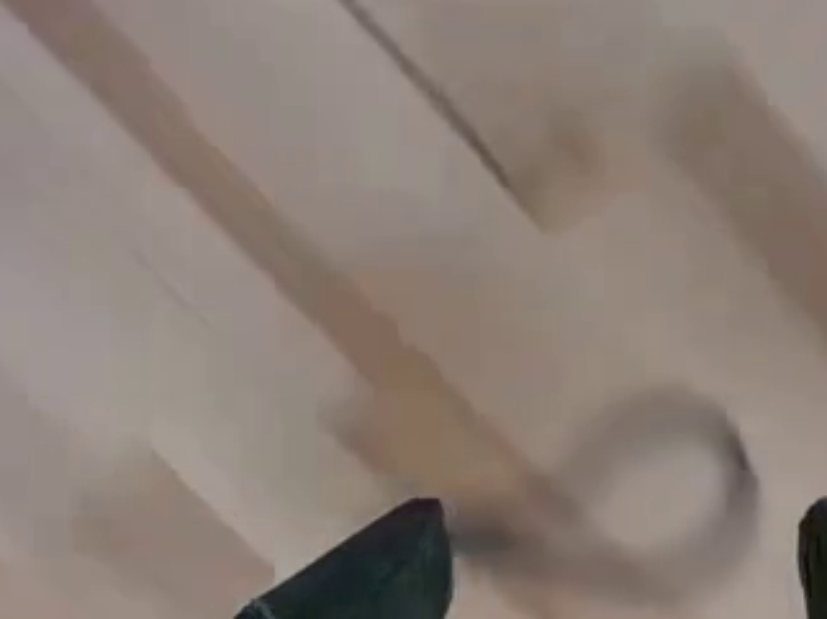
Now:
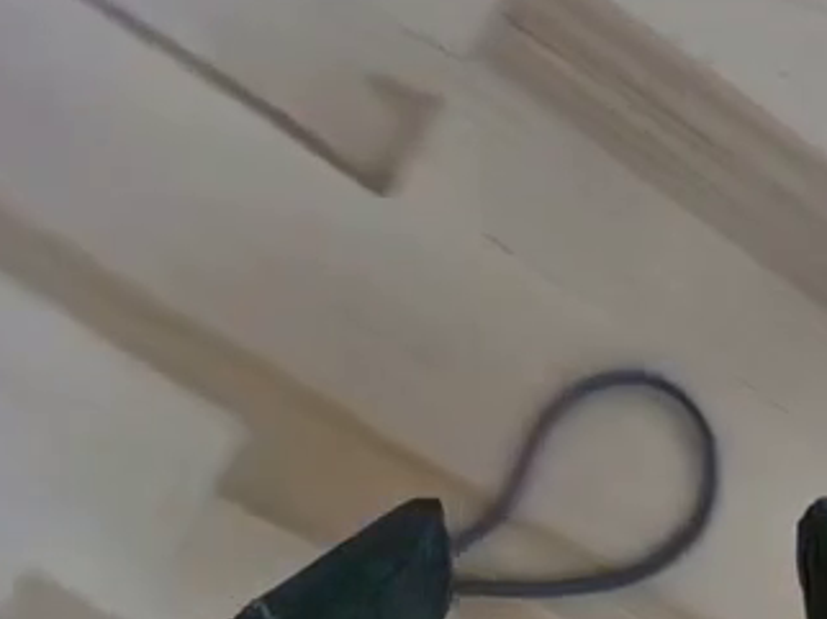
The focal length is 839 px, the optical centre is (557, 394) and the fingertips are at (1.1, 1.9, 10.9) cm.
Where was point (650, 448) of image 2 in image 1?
[691, 468]
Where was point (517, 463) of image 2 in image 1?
[574, 452]
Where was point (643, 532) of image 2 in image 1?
[665, 535]
